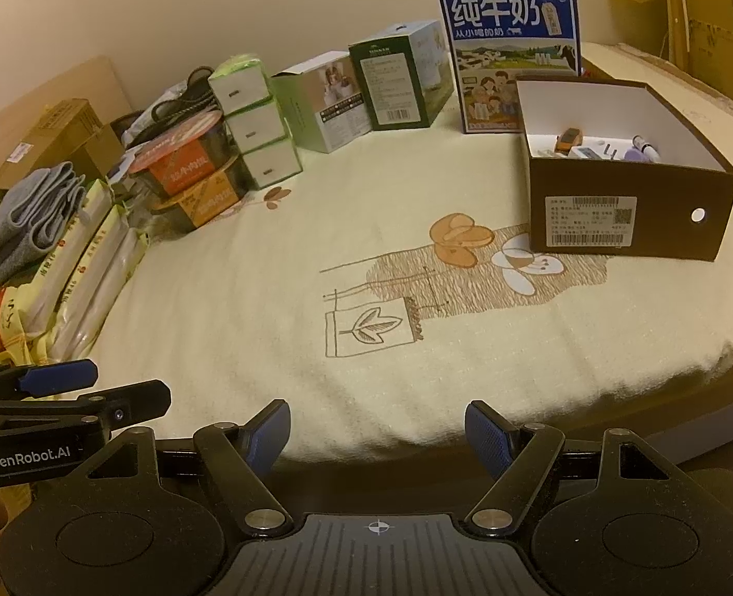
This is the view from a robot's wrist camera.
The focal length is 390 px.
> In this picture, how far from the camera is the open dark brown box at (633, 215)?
0.327 m
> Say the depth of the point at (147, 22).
1.045 m
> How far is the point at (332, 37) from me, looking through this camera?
1.168 m
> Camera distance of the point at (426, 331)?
0.374 m
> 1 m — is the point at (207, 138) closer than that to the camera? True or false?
true
